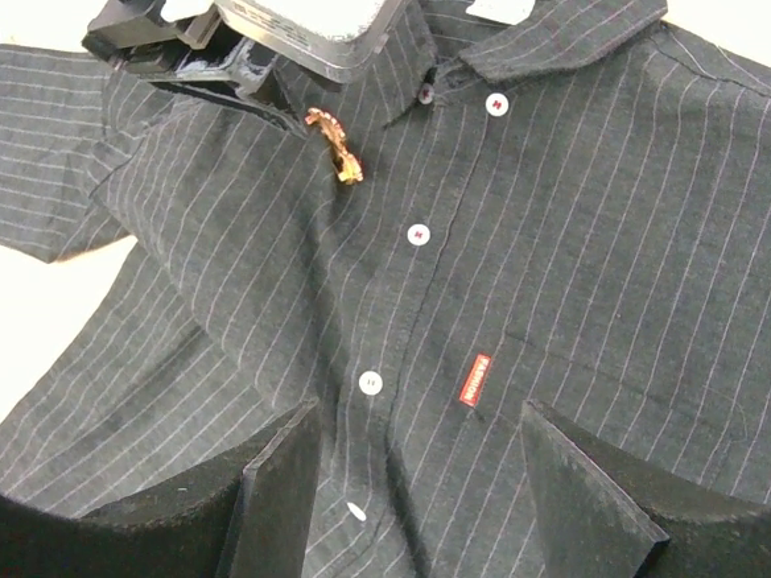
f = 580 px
I want a half-size crop that includes the part of the cloth seen at (639,235). Which half do I discard, right or left?
left
Could the gripper sweep through the whole left half of the photo and hit the part of the cloth seen at (639,235)?
no
